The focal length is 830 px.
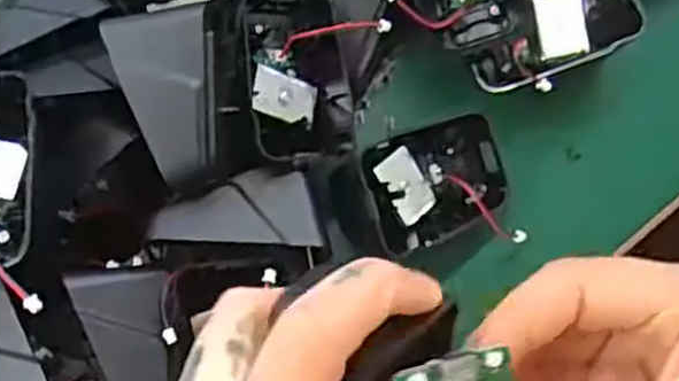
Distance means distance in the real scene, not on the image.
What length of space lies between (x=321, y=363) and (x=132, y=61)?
0.147m

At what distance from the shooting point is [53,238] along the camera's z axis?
0.317 m

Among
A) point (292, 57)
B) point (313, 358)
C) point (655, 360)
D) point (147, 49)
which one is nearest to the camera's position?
point (313, 358)

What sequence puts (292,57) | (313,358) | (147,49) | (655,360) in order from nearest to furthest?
1. (313,358)
2. (655,360)
3. (147,49)
4. (292,57)

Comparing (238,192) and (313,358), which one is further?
(238,192)

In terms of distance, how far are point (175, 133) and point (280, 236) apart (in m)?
0.053

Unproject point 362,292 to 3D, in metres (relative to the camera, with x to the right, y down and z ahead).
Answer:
(0.005, 0.024, 0.199)

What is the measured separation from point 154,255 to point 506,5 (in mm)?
174

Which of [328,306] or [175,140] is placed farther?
[175,140]

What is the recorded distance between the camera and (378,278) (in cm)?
20.2

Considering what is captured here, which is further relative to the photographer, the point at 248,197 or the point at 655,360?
the point at 248,197

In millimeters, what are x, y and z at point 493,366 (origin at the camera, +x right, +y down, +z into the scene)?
(38, 44, 215)

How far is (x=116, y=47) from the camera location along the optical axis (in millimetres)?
292

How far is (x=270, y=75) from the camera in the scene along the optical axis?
0.328 m

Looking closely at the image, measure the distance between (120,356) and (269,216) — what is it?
7.1 centimetres

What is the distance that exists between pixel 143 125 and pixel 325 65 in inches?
3.48

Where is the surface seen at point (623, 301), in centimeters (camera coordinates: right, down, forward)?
(7.7, 3.0, 23.4)

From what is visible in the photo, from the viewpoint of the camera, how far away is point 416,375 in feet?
0.685

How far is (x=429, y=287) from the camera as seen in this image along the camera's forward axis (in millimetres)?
216

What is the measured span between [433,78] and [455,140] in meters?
0.041

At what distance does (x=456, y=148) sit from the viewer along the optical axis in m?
0.342

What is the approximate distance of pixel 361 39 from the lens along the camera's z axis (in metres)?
0.344

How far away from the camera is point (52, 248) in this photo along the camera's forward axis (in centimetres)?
31.8
